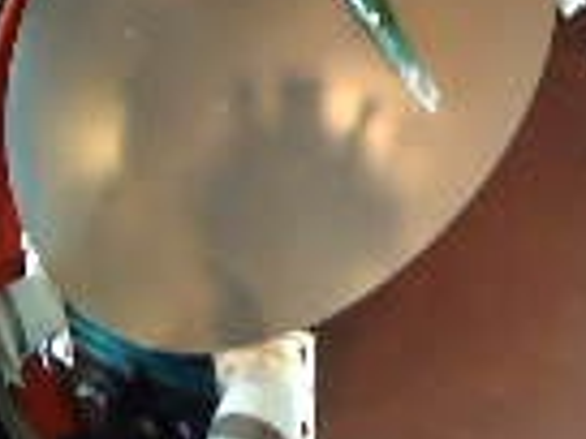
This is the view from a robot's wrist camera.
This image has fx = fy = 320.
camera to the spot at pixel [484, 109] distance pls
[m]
0.295 metres
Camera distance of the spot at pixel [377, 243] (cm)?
34.2 centimetres
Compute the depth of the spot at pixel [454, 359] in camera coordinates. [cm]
108.3 centimetres
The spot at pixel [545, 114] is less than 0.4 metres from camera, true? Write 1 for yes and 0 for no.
0
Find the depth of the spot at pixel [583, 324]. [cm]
96.3 centimetres
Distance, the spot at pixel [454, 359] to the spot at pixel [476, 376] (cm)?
13.3 centimetres
